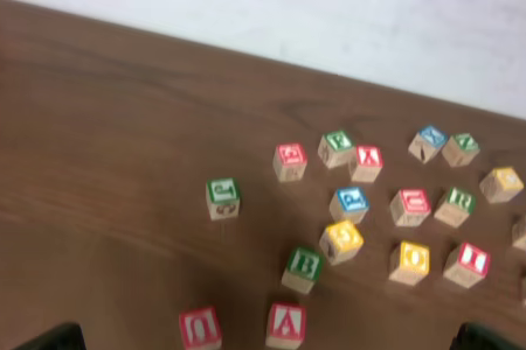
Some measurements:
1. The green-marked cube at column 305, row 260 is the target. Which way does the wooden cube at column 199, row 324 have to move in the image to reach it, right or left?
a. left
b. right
b. right
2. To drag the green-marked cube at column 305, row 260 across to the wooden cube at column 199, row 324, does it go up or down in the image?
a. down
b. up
a. down
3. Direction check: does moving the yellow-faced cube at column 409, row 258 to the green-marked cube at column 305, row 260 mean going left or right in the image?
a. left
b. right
a. left
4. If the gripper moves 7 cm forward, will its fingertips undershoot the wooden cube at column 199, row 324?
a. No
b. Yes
b. Yes
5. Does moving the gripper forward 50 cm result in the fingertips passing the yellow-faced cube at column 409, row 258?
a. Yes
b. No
a. Yes
